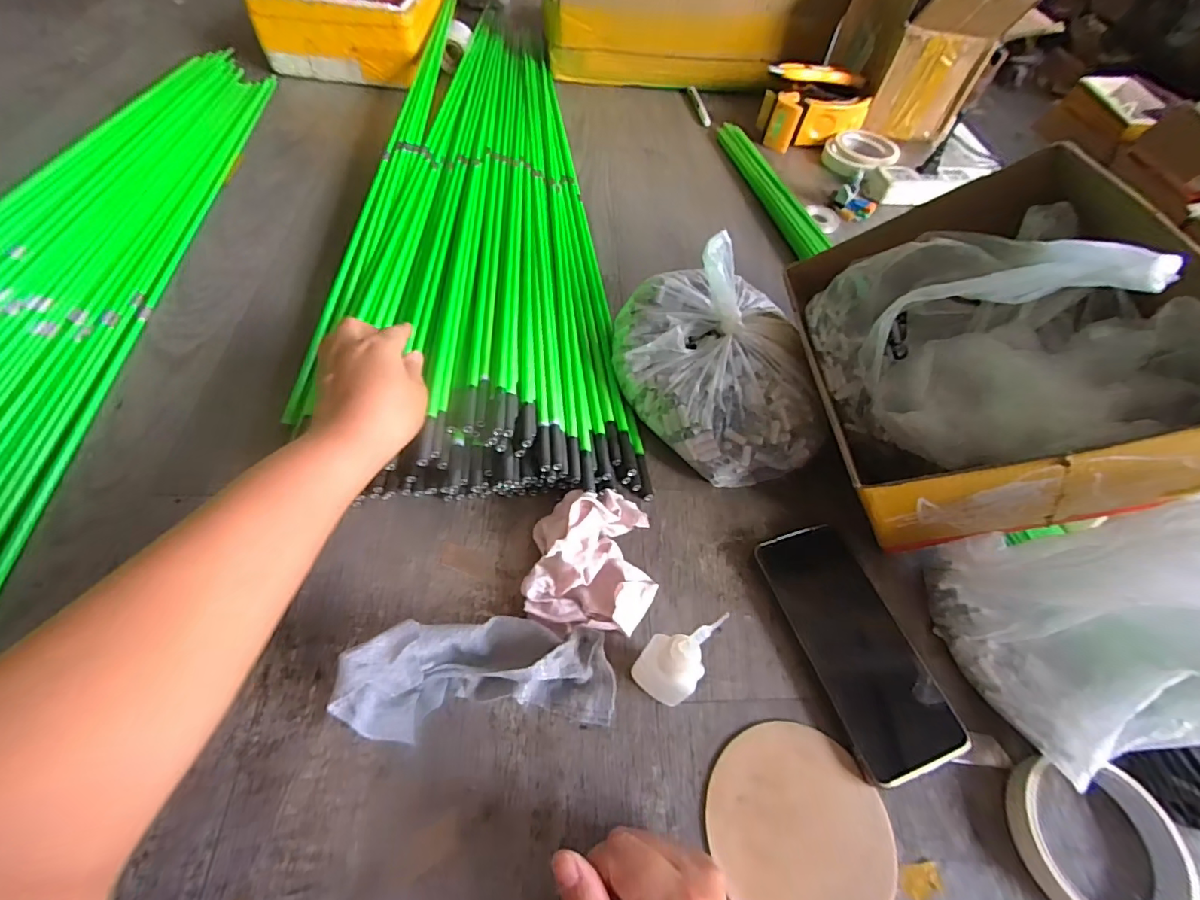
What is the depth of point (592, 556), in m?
0.34
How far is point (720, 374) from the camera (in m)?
0.36
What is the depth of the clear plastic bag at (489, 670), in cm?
30.1
